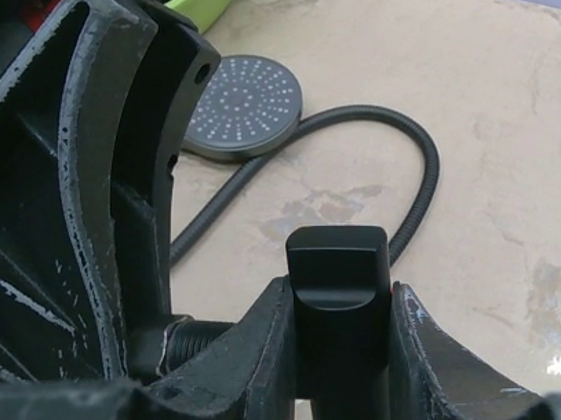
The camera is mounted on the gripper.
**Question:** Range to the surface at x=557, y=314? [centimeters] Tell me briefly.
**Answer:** The camera sees the surface at x=557, y=314 at a depth of 40 centimeters.

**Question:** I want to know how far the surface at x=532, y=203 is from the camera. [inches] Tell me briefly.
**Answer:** The camera sees the surface at x=532, y=203 at a depth of 18 inches.

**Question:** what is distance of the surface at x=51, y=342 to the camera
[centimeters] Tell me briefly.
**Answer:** The camera sees the surface at x=51, y=342 at a depth of 16 centimeters.

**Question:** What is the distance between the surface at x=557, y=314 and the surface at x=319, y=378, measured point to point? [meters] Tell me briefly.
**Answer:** The 3D distance between the surface at x=557, y=314 and the surface at x=319, y=378 comes to 0.34 meters.

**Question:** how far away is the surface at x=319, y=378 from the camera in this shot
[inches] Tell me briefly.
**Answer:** From the viewpoint of this photo, the surface at x=319, y=378 is 5 inches away.

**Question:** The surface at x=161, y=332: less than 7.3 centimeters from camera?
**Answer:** No

